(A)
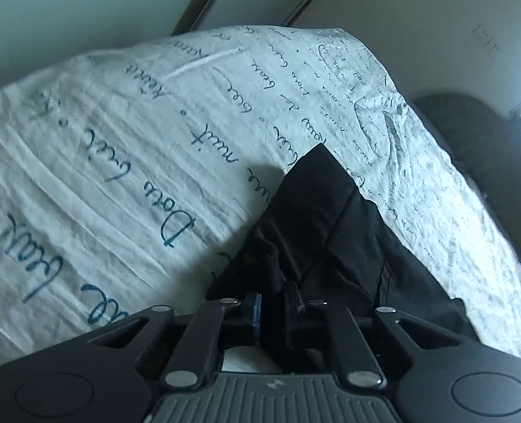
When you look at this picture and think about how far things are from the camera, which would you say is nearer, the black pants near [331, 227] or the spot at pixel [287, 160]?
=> The black pants near [331, 227], I think.
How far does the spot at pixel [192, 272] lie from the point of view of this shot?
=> Depth: 14.8 centimeters.
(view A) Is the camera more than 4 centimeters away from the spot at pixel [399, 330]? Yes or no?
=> Yes.
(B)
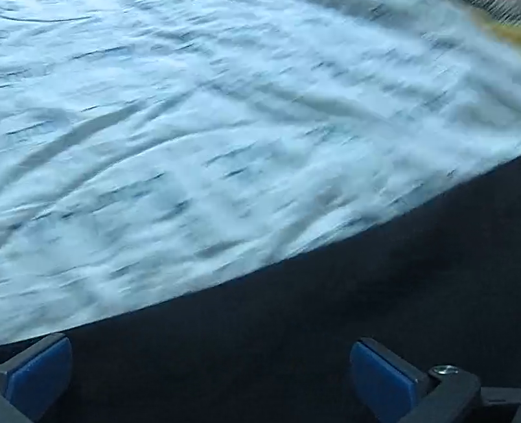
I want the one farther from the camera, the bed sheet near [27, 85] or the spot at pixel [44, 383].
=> The bed sheet near [27, 85], it's more distant.
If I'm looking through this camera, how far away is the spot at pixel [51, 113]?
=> 24.1 centimeters.
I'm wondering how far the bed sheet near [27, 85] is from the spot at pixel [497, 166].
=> Close to 29.5 centimeters.
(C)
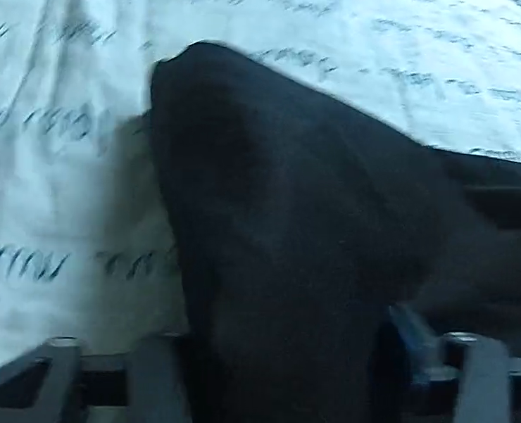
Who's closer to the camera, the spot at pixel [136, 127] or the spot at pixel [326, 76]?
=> The spot at pixel [136, 127], I think.
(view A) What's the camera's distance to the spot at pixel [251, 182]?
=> About 20.7 centimeters from the camera.
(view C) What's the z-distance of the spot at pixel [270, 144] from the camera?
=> Around 16.3 centimeters.
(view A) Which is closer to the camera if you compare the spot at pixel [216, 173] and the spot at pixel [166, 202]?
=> The spot at pixel [166, 202].
